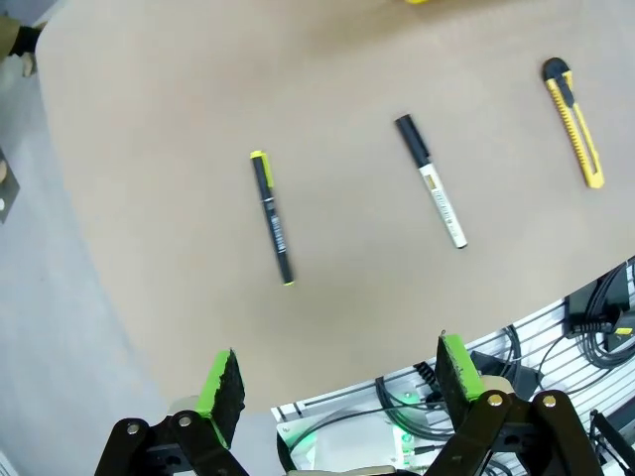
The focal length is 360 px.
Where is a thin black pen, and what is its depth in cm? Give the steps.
Pixel: (273, 217)
Edges: (257, 151), (289, 284)
Apparent size = √((289 - 257)² + (284 - 151)²) = 137 px
Physical size ≈ 13.3 cm
Depth = focal length × physical size / apparent size = 360 × 13.3 / 137 = 34.9 cm
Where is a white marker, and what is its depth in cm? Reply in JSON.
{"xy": [430, 181], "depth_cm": 32.6}
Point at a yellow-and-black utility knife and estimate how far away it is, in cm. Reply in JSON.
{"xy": [573, 122], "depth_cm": 29.1}
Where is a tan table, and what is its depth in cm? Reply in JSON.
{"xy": [179, 90], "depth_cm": 33.7}
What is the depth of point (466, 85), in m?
0.306
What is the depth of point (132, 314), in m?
0.390
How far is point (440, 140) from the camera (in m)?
0.319
